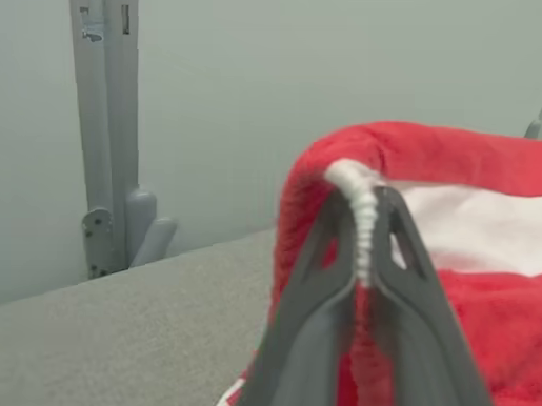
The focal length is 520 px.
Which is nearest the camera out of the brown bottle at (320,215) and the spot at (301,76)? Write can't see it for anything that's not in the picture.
can't see it
Can you see the grey pole?
yes
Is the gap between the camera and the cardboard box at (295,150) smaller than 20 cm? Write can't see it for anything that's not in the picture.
can't see it
